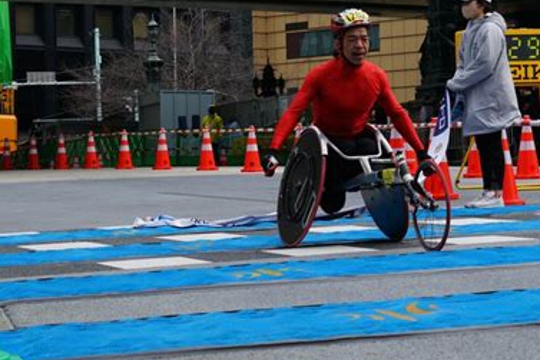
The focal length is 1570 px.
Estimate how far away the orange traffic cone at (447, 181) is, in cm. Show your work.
Opposite edges: (441, 162), (453, 201)
Real size ≈ 26.7 cm
Apparent size = √((453 − 441)² + (201 − 162)²) = 41 px
Depth = focal length × real size ÷ apparent size = 1570 × 26.7 ÷ 41 = 1022.4 cm
